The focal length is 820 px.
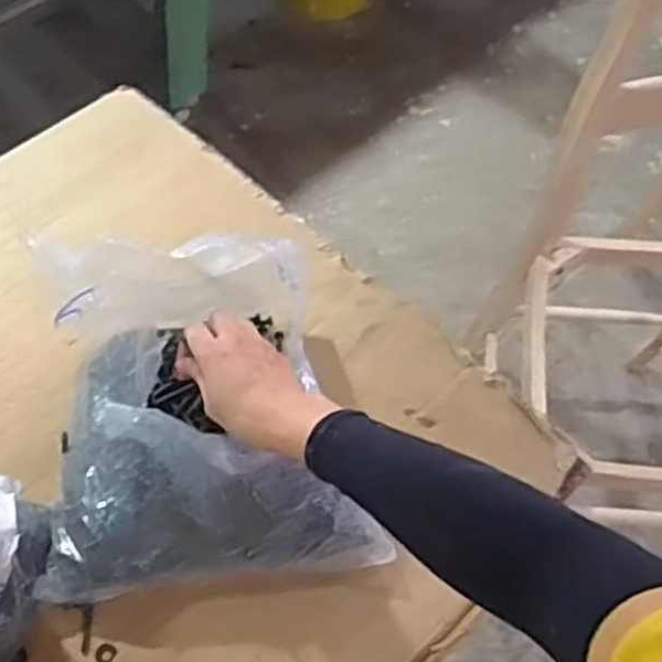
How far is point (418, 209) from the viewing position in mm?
1954

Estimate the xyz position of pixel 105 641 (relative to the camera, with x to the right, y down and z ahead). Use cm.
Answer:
(-18.5, 25.5, 62.7)

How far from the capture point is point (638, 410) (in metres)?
1.715

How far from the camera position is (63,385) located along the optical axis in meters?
0.748

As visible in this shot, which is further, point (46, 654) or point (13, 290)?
point (13, 290)

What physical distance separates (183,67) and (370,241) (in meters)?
0.583

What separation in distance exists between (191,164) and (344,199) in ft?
3.761

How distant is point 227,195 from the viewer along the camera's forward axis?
0.883 meters

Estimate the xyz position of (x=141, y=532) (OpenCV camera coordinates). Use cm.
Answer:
(-15.1, 16.1, 62.1)

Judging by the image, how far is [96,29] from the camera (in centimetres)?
193.9

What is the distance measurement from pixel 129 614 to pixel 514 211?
1.448 m

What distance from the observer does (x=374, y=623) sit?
664 millimetres

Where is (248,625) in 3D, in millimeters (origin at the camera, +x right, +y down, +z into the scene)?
(-69, 243, 651)

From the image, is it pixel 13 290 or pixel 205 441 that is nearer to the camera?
pixel 205 441

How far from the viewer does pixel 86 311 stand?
2.012 ft

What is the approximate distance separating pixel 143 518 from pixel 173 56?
4.813 ft

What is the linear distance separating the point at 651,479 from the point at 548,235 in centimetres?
42.0

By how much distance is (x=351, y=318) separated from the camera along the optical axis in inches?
32.45

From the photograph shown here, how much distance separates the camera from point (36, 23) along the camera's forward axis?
215.3cm

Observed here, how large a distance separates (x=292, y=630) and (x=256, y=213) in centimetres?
43.7
